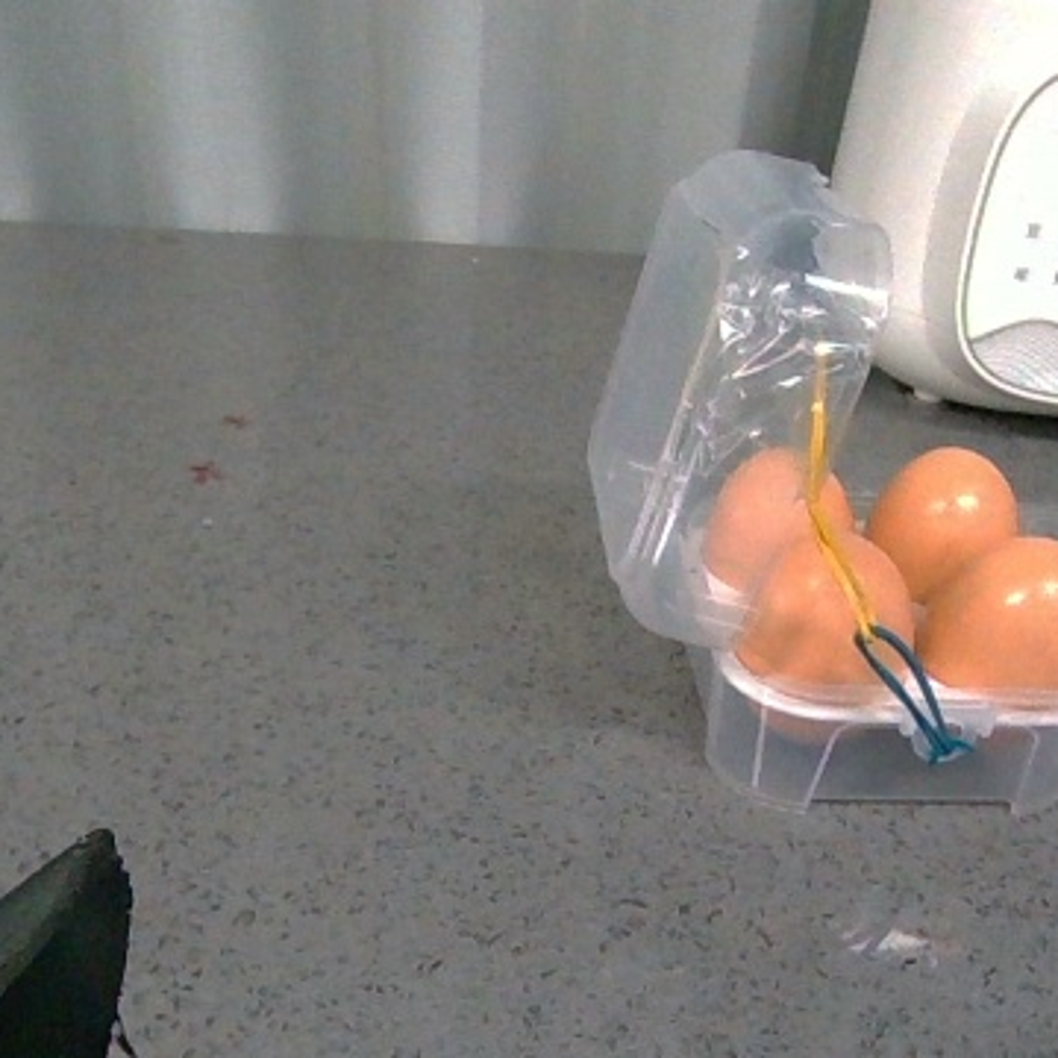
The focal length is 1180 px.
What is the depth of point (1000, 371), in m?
0.47
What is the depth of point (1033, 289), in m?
0.45
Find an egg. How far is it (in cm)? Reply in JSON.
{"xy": [1015, 624], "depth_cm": 26.1}
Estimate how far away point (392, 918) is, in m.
0.24
